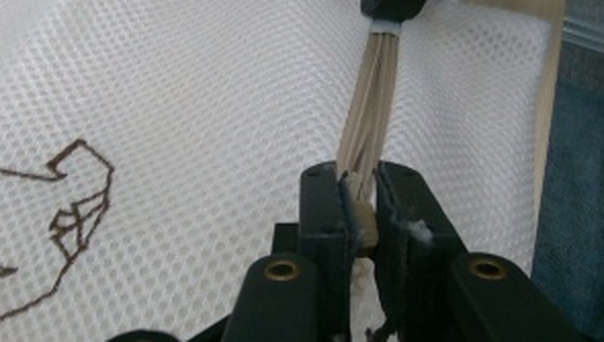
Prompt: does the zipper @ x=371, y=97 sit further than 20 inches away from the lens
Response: no

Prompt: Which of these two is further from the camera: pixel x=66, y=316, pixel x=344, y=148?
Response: pixel x=344, y=148

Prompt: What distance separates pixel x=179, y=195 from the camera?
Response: 6.1 inches

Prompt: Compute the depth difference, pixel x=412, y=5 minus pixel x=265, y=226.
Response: 1.6 inches

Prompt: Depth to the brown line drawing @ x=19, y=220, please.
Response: 5.8 inches

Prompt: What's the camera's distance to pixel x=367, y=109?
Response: 6.8 inches

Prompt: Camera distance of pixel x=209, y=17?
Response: 7.7 inches

